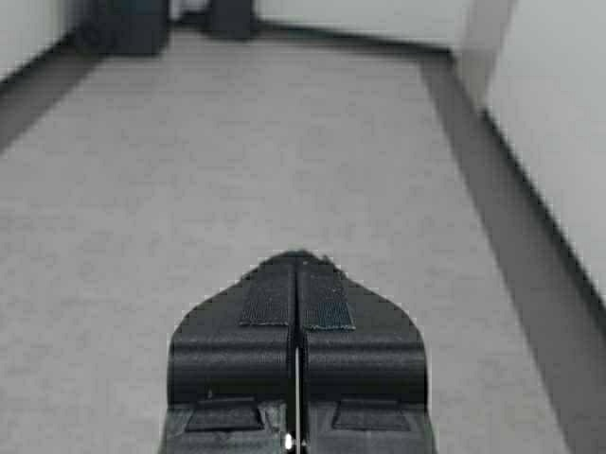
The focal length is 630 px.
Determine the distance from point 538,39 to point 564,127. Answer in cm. 42 centimetres
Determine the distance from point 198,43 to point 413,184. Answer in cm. 141 centimetres
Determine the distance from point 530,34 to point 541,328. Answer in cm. 114 centimetres
